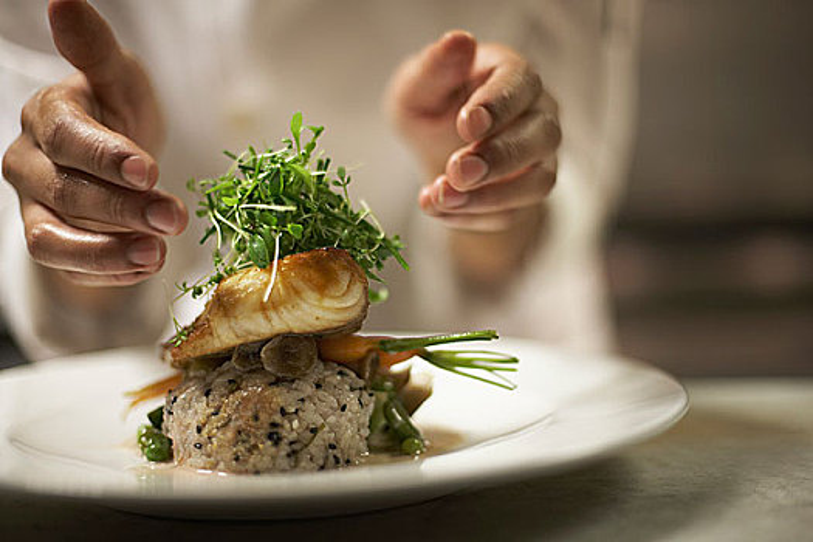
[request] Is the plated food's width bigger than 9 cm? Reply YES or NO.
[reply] YES
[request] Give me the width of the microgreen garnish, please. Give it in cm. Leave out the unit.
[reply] 6.5
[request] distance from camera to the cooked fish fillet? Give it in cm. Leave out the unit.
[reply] 45.4
